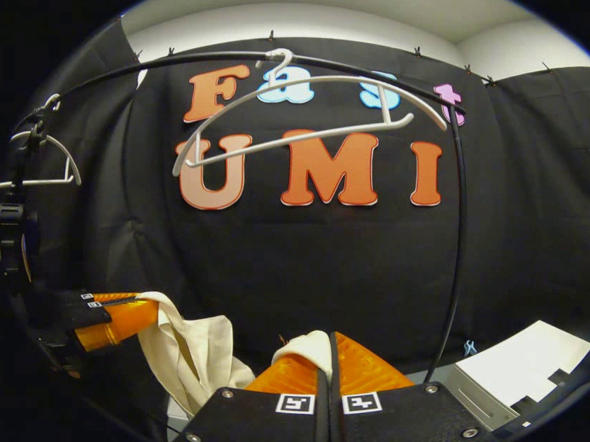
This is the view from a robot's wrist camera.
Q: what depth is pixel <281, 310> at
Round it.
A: 85 cm.
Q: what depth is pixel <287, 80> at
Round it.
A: 78 cm.
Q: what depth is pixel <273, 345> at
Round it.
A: 88 cm.
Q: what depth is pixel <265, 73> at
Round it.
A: 78 cm.
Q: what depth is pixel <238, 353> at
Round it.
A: 91 cm.
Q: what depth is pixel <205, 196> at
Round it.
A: 80 cm.
